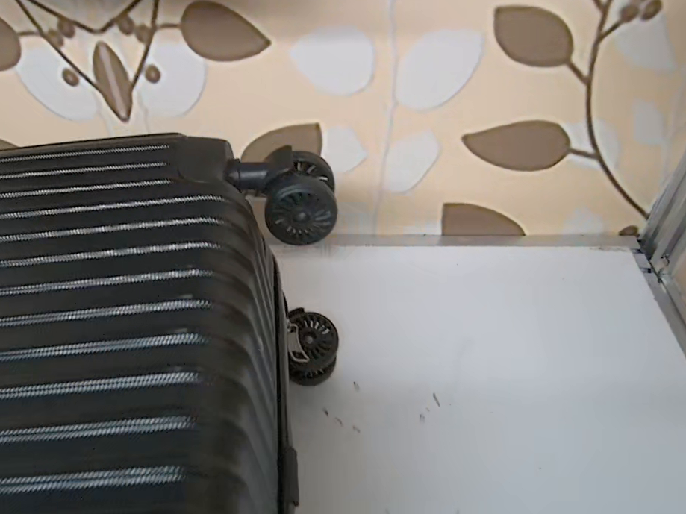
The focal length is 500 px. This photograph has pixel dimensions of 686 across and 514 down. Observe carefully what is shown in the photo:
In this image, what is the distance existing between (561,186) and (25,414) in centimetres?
56.1

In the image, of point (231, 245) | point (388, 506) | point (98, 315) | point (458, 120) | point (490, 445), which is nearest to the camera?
point (98, 315)

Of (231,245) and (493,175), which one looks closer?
(231,245)

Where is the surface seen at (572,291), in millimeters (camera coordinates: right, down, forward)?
(229, 37, 551)

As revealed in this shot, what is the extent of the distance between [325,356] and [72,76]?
0.365 m

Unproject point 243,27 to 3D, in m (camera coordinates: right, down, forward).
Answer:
(-0.095, -0.194, 0.484)

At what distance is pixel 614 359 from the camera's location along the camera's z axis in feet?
1.599

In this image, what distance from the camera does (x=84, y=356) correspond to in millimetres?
195

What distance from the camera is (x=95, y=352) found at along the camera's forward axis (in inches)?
7.75

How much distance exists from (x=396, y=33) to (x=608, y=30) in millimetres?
183

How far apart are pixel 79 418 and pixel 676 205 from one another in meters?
0.619

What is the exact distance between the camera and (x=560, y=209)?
610mm

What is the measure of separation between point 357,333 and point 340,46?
10.00 inches

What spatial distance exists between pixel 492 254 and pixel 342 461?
0.968 ft

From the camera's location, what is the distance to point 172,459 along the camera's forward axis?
17.1 cm

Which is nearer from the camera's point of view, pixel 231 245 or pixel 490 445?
pixel 231 245

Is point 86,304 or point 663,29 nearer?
point 86,304

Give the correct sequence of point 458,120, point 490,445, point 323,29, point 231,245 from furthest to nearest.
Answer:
1. point 458,120
2. point 323,29
3. point 490,445
4. point 231,245

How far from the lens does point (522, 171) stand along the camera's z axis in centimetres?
58.2

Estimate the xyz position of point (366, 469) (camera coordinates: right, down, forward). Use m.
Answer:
(0.018, 0.162, 0.398)

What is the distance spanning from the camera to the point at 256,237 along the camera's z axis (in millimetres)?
283

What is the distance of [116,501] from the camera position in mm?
159

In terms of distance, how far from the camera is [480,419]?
1.430 feet
